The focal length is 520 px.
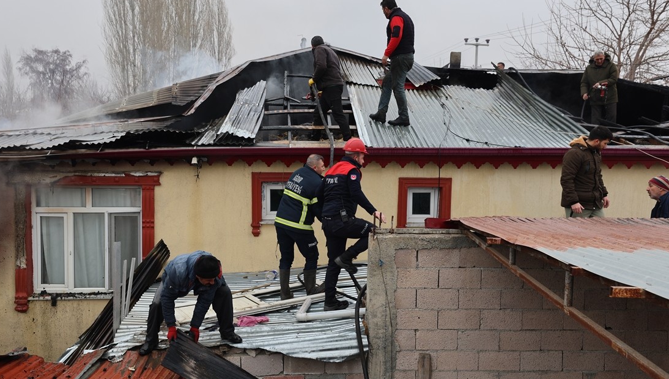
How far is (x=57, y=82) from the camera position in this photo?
32897mm

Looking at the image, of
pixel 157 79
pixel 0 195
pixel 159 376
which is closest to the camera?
pixel 159 376

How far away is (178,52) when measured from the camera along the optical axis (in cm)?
2581

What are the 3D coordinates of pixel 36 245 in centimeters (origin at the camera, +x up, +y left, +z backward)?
(-89, 469, -809)

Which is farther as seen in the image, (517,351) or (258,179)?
(258,179)

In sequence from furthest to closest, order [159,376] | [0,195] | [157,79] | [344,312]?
[157,79]
[0,195]
[344,312]
[159,376]

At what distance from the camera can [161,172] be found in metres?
7.91

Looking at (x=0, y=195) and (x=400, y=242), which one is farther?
(x=0, y=195)

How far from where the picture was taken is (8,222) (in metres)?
7.92

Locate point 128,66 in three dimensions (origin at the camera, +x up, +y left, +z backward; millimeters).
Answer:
(6078, 10205, -25309)

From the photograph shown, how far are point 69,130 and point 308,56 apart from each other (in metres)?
5.23

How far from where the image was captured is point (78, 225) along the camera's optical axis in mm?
8178

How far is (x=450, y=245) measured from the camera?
5.03 meters

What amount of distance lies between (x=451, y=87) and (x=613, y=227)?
7467 millimetres

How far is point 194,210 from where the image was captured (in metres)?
8.02

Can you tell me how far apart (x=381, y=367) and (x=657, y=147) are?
6054 mm

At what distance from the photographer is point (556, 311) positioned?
5076mm

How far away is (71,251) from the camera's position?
26.8 feet

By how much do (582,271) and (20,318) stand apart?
27.1ft

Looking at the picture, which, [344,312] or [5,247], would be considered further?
[5,247]

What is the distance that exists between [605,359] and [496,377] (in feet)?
3.52

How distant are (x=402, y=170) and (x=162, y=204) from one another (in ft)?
12.3

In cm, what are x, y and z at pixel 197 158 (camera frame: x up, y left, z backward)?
(47, 206, -772)
